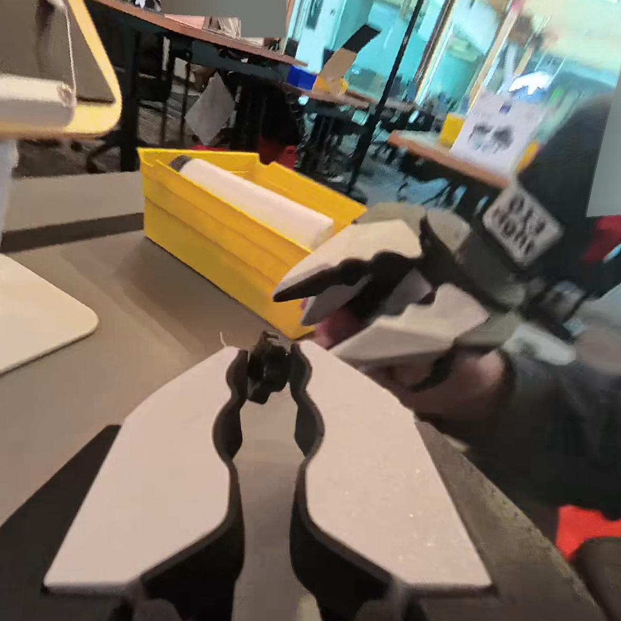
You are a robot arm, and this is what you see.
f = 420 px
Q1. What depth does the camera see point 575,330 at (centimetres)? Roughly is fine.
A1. 281 centimetres

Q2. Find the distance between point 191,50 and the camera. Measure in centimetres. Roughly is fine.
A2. 224 centimetres

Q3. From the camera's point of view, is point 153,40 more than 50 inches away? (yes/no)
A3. yes

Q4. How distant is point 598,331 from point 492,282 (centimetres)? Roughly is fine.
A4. 344 centimetres

